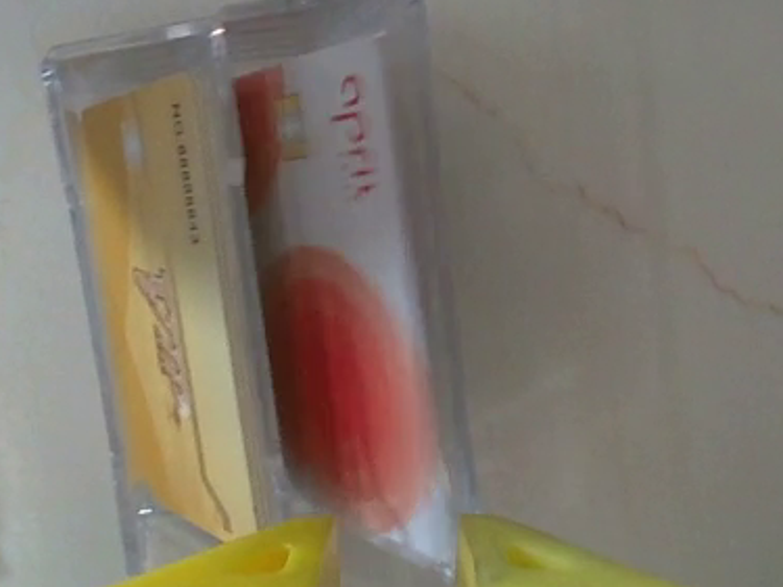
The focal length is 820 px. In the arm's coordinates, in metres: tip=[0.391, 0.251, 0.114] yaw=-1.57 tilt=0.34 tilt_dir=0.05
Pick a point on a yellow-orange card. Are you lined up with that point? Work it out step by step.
Yellow-orange card: at (163, 347)
Going straight down, the gripper lands at: (401, 442)
Gap right in the picture ≈ -0.047 m
Gap up in the picture ≈ 0.008 m
Picture right, in the arm's axes = (cos(yaw), sin(yaw)) = (cos(-1.57), sin(-1.57)) = (0.001, -1.000)
Picture up, in the arm's axes = (-sin(yaw), cos(yaw)) = (1.000, 0.001)
Move = gap right × picture right + gap up × picture up = -0.047 × (0.001, -1.000) + 0.008 × (1.000, 0.001) = (0.008, 0.047) m
Goal = tip + move = (0.391, 0.251) + (0.008, 0.047) = (0.399, 0.298) m
Distance to move = √(0.008² + 0.047²) = 0.048 m
Lined up (within 0.02 m)? 0.048 ≥ 0.02, so no
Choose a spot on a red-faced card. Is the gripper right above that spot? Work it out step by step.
Red-faced card: at (351, 347)
Going straight down, the gripper lands at: (401, 442)
Gap right in the picture ≈ -0.008 m
Gap up in the picture ≈ 0.015 m
Picture right, in the arm's axes = (cos(yaw), sin(yaw)) = (cos(-1.57), sin(-1.57)) = (0.001, -1.000)
Picture up, in the arm's axes = (-sin(yaw), cos(yaw)) = (1.000, 0.001)
Move = gap right × picture right + gap up × picture up = -0.008 × (0.001, -1.000) + 0.015 × (1.000, 0.001) = (0.015, 0.008) m
Goal = tip + move = (0.391, 0.251) + (0.015, 0.008) = (0.406, 0.259) m
Distance to move = √(0.015² + 0.008²) = 0.017 m
Lined up (within 0.02 m)? 0.017 < 0.02, so yes
